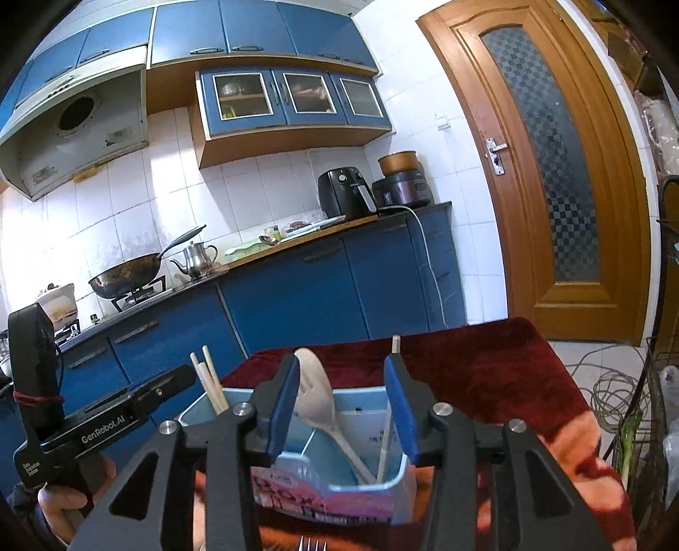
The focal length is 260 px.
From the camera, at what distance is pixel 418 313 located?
3.989 ft

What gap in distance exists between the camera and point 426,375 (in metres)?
0.322

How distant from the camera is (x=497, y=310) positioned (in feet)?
4.365

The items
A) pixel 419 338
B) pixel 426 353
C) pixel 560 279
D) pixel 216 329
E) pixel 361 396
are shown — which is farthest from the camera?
pixel 560 279

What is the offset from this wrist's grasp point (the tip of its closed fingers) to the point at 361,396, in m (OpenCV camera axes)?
(0.014, 0.036, 0.046)

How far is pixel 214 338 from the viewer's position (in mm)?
694

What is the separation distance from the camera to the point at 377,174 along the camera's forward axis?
1.641 m

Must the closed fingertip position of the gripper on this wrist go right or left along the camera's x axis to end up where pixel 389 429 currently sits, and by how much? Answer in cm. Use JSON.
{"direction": "right", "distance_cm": 3.4}

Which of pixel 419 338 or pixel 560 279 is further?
pixel 560 279

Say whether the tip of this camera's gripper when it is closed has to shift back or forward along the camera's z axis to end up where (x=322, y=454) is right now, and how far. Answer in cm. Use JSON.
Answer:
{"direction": "forward", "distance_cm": 2.8}

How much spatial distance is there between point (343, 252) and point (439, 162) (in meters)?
0.861

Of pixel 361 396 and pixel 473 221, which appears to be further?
pixel 473 221

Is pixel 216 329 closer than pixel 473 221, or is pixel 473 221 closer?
pixel 216 329

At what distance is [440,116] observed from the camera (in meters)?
1.103

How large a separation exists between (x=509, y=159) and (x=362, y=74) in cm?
103.6

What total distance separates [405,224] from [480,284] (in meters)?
0.628

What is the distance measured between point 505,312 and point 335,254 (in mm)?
1073

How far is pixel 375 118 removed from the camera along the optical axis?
1.277 metres

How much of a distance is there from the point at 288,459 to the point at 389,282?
1000 mm

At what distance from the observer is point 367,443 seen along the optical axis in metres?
0.185

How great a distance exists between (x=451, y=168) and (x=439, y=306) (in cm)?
76.9

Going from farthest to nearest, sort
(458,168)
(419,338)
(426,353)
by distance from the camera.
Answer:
1. (458,168)
2. (419,338)
3. (426,353)

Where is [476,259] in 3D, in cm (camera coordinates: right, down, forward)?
(77.5, -19.8, 132.9)

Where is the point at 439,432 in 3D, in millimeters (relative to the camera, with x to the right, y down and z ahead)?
(32, 44, 70)

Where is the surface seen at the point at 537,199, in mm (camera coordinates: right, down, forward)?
(888, -428, 863)

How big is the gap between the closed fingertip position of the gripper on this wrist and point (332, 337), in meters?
0.813

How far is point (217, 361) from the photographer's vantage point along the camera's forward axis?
2.296ft
